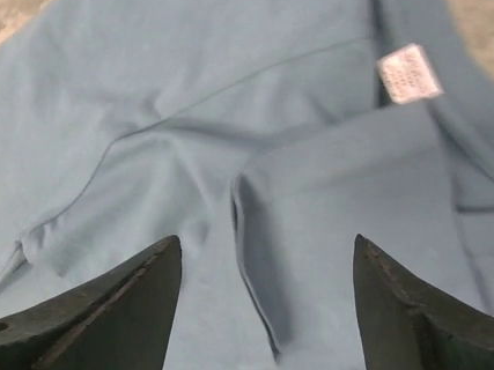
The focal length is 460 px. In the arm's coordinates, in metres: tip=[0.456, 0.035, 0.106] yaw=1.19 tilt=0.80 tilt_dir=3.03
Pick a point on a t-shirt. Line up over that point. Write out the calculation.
T-shirt: pixel (196, 96)
Spot straight below the gripper: (319, 211)
Error right in the image ~ -0.066 m
Error up in the image ~ 0.060 m
Image right, in the arm's axes = (cos(yaw), sin(yaw)) = (cos(1.19), sin(1.19)) = (0.372, 0.928)
Image up, in the arm's axes = (-sin(yaw), cos(yaw)) = (-0.928, 0.372)
Move = error right * image right + error up * image up = -0.066 * (0.372, 0.928) + 0.060 * (-0.928, 0.372) = (-0.080, -0.039) m
Target = tip + move = (0.456, 0.035) + (-0.080, -0.039) = (0.376, -0.004) m
Distance to move = sqrt((-0.080)**2 + (-0.039)**2) = 0.089 m
Lined up before moving (within 0.02 m)? 0.089 >= 0.02, so no
